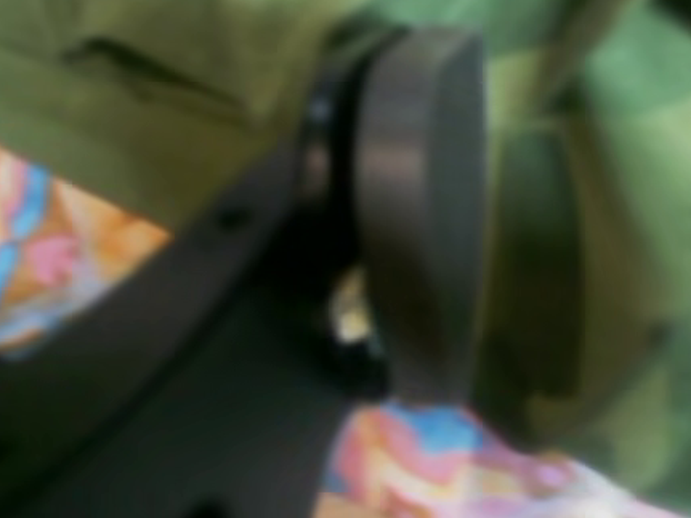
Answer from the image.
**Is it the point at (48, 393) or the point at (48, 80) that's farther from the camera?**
point at (48, 80)

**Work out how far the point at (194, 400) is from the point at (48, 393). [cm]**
1.0

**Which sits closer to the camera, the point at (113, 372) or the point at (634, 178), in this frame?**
point at (113, 372)

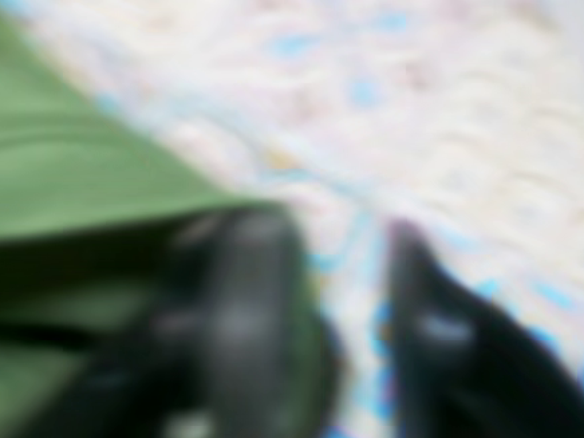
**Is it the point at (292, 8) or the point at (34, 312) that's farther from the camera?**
point at (292, 8)

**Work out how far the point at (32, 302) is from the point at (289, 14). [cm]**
14.1

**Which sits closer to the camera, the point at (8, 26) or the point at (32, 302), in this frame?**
point at (32, 302)

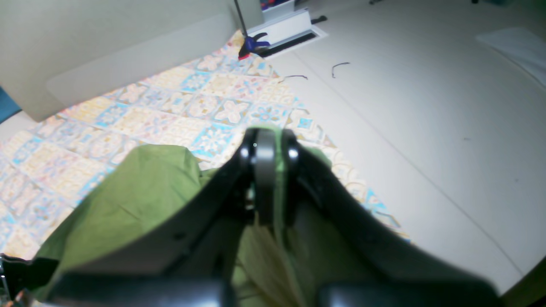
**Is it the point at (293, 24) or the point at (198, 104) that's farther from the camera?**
point at (293, 24)

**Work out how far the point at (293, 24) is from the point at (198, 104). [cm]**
39.1

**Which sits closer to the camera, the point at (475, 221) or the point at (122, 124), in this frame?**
point at (475, 221)

